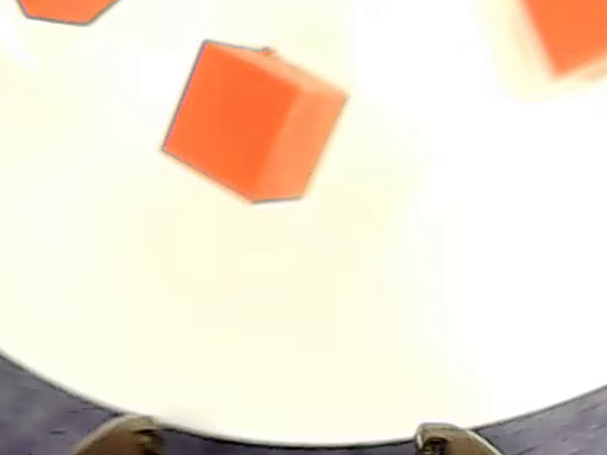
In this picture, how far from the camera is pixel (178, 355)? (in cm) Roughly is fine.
Approximately 16 cm
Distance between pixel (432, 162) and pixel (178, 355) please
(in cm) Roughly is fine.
Approximately 6 cm
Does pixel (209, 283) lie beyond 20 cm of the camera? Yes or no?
No
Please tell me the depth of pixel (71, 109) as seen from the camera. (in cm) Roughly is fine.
Approximately 18 cm
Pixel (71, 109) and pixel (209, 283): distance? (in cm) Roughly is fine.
Approximately 5 cm
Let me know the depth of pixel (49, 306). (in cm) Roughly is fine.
Approximately 16 cm
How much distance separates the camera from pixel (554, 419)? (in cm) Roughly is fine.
Approximately 16 cm
